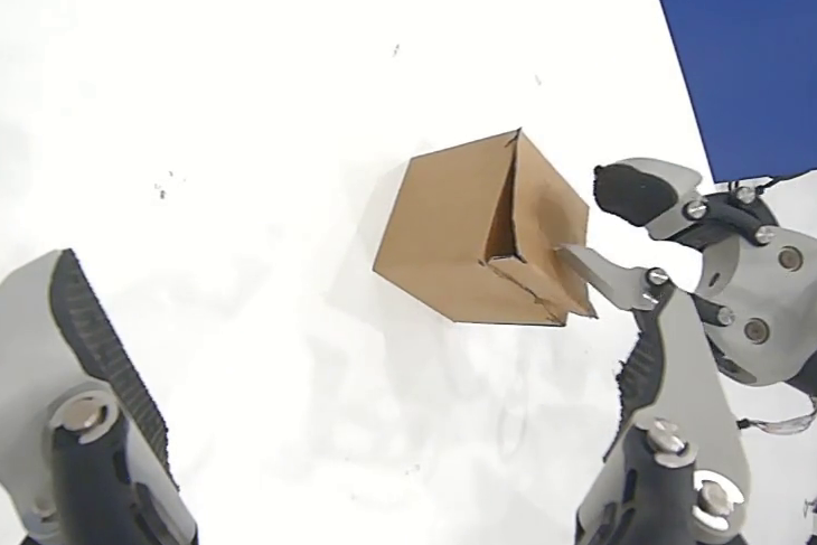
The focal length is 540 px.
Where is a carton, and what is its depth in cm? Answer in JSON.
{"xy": [468, 221], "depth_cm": 27.9}
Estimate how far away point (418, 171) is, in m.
0.325
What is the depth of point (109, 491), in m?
0.067
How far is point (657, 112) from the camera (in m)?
0.587
